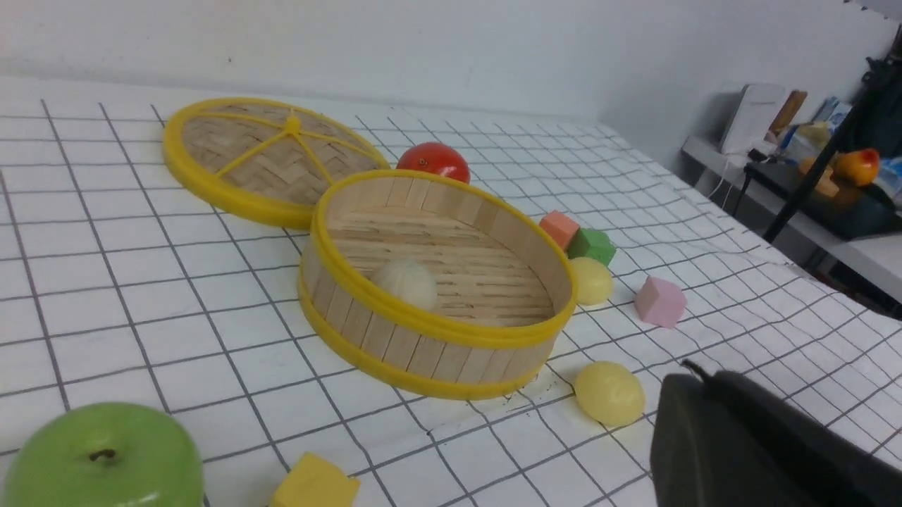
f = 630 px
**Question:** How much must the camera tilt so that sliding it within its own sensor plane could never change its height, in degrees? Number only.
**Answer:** 58

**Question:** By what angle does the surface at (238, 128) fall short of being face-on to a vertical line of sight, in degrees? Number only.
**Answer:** 10

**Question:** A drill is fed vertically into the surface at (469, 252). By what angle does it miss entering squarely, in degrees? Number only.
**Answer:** 6

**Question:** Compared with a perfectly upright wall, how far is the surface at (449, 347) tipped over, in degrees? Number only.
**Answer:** 0

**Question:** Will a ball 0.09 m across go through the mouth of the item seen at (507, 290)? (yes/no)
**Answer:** yes

